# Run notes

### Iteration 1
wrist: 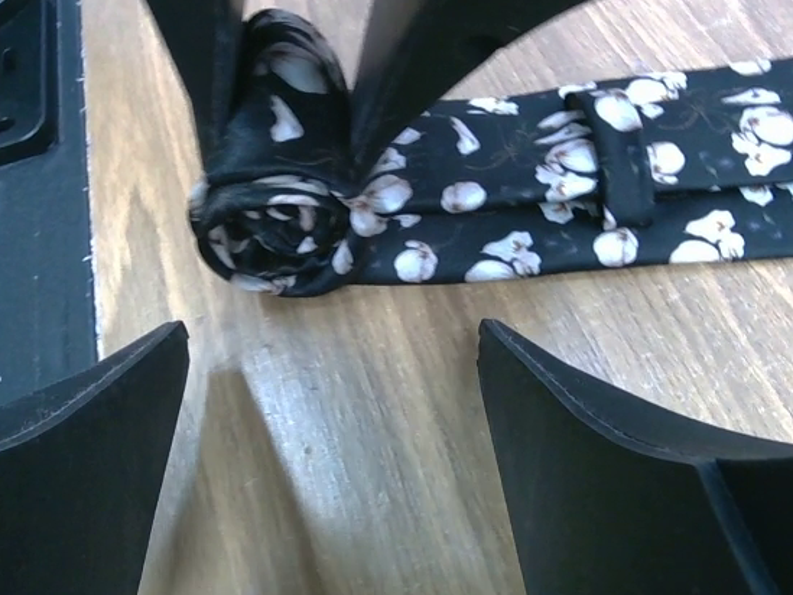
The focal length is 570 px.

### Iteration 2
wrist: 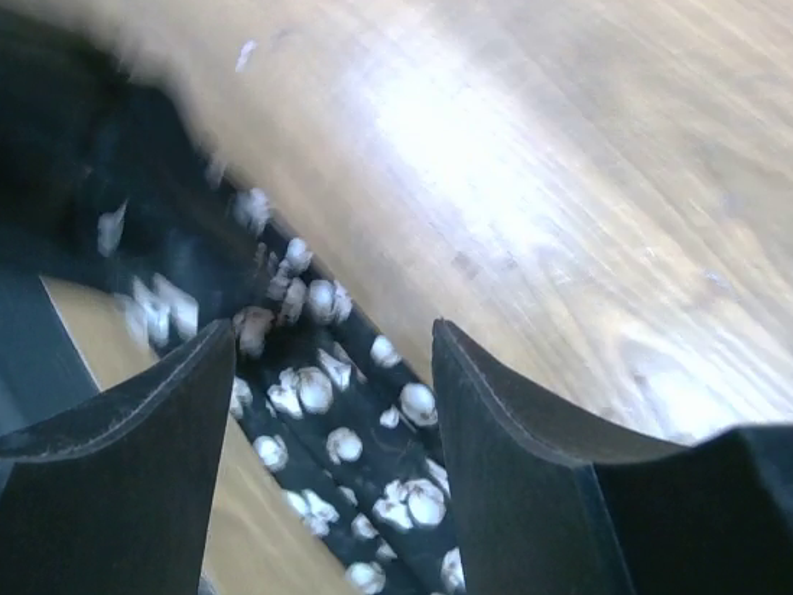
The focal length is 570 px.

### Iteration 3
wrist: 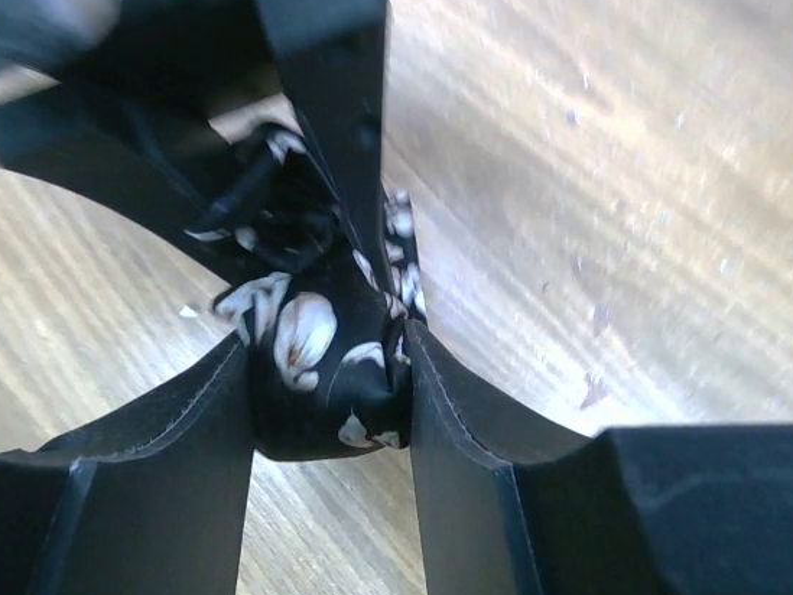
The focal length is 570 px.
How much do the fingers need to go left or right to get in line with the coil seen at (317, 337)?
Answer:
0.3 centimetres to the left
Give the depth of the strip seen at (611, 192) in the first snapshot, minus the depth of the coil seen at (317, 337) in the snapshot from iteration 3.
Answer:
2.1 centimetres
